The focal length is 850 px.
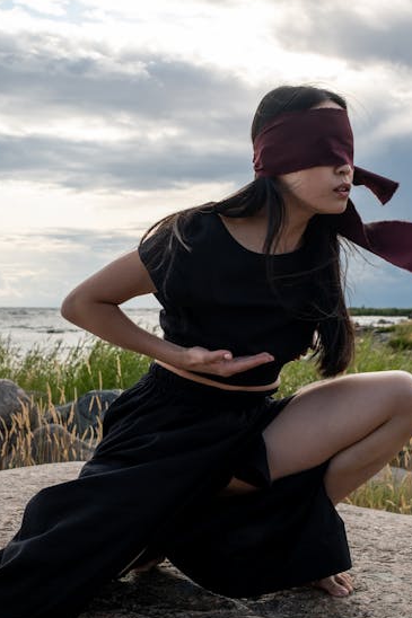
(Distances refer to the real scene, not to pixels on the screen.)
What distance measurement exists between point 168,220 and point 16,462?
11.7 feet

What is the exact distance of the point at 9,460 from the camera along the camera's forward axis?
20.0ft

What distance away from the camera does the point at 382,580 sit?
121 inches

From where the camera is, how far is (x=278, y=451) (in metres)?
2.84

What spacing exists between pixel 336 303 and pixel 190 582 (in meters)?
1.12

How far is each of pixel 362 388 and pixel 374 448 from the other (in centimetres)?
21

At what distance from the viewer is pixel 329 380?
3.03 metres

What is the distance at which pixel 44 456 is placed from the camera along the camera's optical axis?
19.8ft

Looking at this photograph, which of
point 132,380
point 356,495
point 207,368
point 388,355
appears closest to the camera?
point 207,368

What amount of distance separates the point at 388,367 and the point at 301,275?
7062mm

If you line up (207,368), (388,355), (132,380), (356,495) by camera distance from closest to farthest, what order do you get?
(207,368) → (356,495) → (132,380) → (388,355)

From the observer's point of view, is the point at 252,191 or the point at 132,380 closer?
the point at 252,191

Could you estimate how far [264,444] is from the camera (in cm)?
284

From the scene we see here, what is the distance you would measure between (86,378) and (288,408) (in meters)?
5.98

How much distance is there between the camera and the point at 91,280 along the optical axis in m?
2.90

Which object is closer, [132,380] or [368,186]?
[368,186]

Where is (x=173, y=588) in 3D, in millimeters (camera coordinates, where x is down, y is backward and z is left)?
(976, -2948, 114)

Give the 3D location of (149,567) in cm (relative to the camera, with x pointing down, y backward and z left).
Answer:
(94, -308, 21)

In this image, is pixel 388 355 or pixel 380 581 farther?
pixel 388 355

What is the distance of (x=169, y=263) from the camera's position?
2769 mm

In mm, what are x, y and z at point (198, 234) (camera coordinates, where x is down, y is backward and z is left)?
(-248, -2798, 26)

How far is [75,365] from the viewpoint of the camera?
29.2 feet

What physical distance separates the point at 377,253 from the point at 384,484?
2698 millimetres
